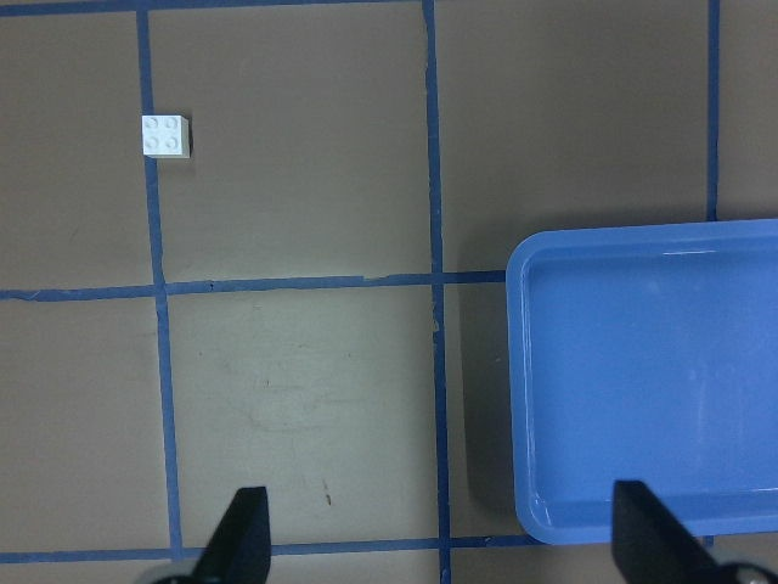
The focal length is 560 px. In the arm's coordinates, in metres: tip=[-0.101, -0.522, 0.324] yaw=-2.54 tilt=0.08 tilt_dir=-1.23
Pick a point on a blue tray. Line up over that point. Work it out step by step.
Blue tray: at (524, 364)
Spot straight below the gripper: (401, 346)
Offset right in the image ≈ 0.102 m
Offset up in the image ≈ -0.013 m
Image right, in the arm's axes = (cos(yaw), sin(yaw)) = (cos(-2.54), sin(-2.54)) = (-0.824, -0.566)
Image up, in the arm's axes = (-sin(yaw), cos(yaw)) = (0.566, -0.824)
Move = offset right · image right + offset up · image up = 0.102 · (-0.824, -0.566) + (-0.013) · (0.566, -0.824) = (-0.091, -0.047) m
Target = tip + move = (-0.101, -0.522) + (-0.091, -0.047) = (-0.192, -0.569) m
Length of the move = √((-0.091)² + (-0.047)²) = 0.102 m
Lined up to begin with (within 0.02 m)? 0.102 ≥ 0.02, so no
